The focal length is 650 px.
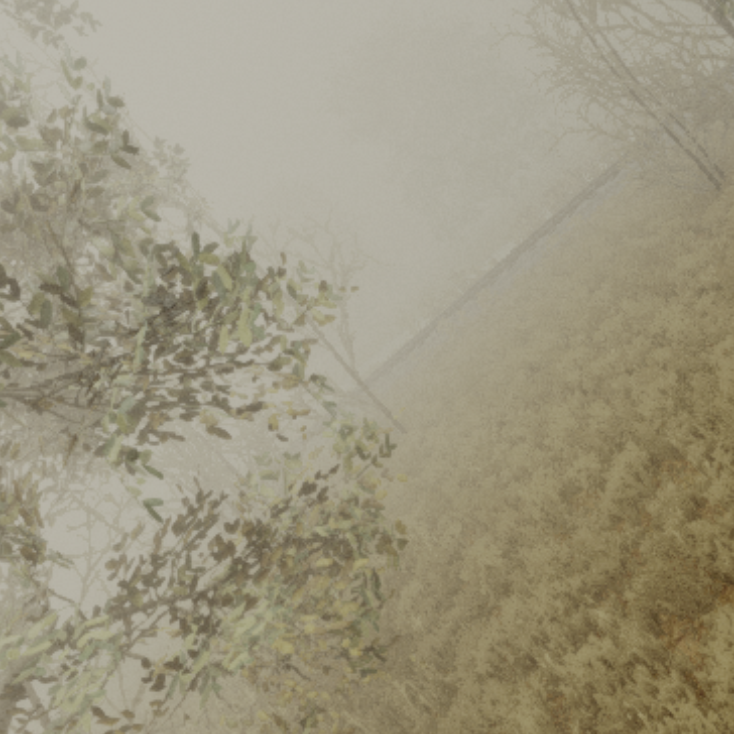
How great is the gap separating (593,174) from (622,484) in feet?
74.1

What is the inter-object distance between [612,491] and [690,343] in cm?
324

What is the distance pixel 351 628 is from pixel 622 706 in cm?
298

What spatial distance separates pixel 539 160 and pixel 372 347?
1878 cm

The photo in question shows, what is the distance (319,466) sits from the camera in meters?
22.9

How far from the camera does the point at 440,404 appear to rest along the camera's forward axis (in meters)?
17.4

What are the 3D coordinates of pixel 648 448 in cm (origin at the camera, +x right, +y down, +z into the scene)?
(356, 96, 820)

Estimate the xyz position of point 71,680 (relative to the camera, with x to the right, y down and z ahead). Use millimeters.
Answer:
(-2769, 2877, 6795)

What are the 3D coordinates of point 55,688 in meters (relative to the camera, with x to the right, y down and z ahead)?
(-2.90, 2.94, 6.77)

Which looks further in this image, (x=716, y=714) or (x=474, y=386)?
(x=474, y=386)

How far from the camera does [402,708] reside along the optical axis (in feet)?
26.8

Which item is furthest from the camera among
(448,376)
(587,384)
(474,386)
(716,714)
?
(448,376)

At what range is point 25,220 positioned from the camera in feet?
18.9

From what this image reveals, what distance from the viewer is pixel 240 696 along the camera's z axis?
1154cm

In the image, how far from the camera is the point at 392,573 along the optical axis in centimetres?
1094

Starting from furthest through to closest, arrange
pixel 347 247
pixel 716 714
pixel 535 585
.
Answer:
pixel 347 247 → pixel 535 585 → pixel 716 714

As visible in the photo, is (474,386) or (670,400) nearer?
(670,400)

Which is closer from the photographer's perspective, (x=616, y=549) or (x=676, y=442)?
(x=616, y=549)

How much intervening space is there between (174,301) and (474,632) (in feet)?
18.7
